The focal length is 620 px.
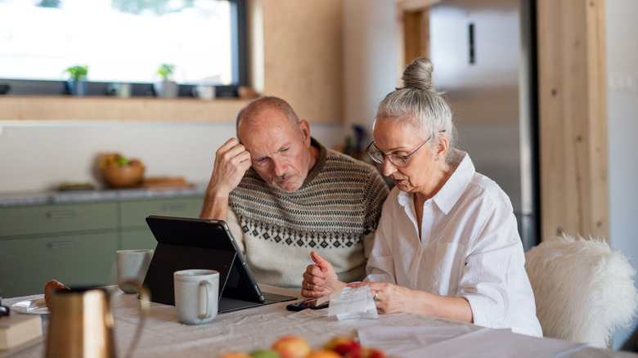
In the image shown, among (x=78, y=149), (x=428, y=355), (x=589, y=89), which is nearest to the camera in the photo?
(x=428, y=355)

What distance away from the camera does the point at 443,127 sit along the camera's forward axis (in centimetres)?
174

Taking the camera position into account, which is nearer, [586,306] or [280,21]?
[586,306]

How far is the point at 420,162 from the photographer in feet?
5.59

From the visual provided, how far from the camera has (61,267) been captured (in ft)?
11.4

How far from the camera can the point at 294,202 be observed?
84.4 inches

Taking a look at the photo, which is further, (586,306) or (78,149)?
(78,149)

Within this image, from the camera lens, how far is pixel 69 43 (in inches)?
164

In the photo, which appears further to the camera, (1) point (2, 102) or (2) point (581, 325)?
(1) point (2, 102)

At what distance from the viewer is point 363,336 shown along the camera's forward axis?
1166 millimetres

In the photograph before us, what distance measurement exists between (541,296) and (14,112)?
327cm

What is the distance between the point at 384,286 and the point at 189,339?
1.47 feet

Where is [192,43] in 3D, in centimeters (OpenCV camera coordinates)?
(-94, -101, 462)

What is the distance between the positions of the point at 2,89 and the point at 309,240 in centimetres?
263

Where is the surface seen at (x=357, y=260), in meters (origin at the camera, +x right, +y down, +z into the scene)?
(0.13, 0.28, 2.11)

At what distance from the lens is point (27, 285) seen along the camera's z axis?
341 centimetres

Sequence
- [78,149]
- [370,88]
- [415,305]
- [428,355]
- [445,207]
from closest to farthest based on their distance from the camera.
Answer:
1. [428,355]
2. [415,305]
3. [445,207]
4. [78,149]
5. [370,88]

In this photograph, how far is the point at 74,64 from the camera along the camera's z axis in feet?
13.7

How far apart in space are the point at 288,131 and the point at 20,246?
2086 millimetres

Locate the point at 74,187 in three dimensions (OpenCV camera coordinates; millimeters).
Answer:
(-1495, 53, 3809)

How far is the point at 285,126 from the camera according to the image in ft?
6.73

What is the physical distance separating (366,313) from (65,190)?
297cm

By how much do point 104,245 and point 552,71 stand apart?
272 cm
